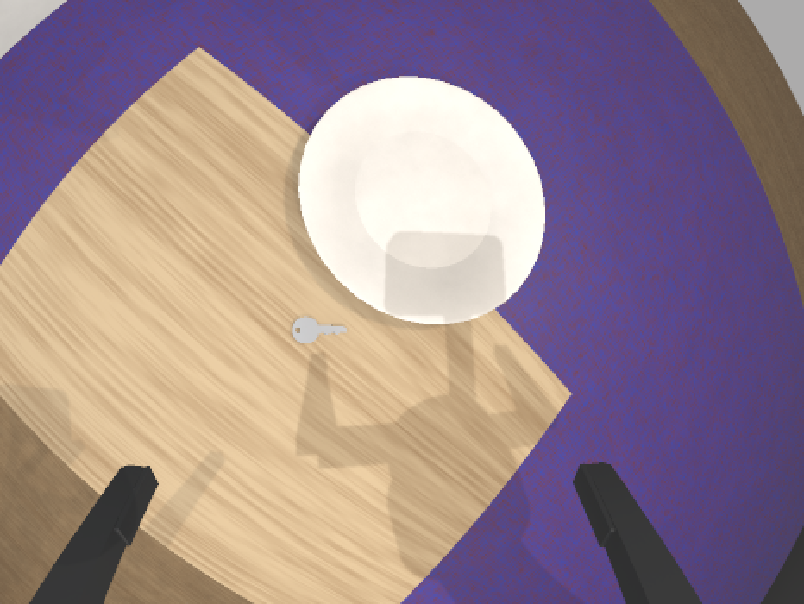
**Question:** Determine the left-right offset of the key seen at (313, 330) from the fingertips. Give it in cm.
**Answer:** Left 4.2 cm

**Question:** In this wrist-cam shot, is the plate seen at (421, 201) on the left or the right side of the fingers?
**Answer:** Right

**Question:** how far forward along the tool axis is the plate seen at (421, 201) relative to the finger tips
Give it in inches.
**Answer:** 10.4 in

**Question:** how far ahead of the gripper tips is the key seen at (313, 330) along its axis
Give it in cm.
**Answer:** 20.1 cm

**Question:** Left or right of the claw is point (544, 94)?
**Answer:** Right

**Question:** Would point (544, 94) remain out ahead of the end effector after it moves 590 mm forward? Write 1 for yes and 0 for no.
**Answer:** 0

